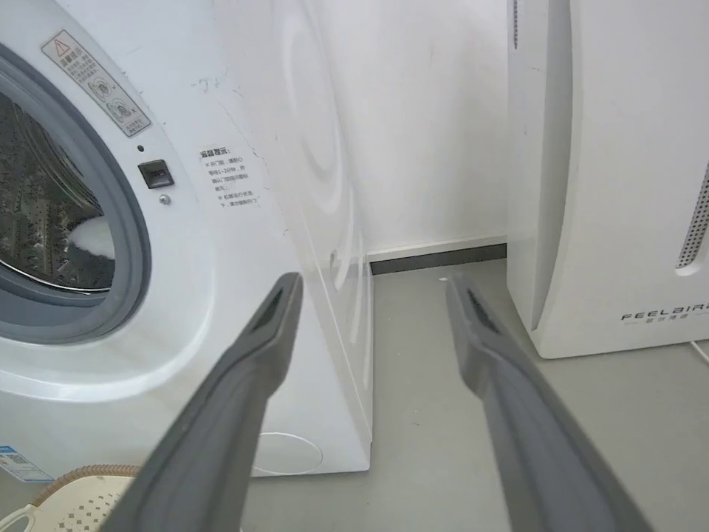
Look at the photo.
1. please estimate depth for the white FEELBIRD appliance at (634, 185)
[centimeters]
Approximately 41.6 cm
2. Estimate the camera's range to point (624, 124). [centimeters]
Approximately 37.9 cm
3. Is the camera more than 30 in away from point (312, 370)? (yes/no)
No
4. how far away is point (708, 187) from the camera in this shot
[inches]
Approximately 16.1 in
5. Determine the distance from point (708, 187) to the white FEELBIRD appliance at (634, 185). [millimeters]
Approximately 94 mm
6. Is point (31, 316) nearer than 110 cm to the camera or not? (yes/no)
Yes
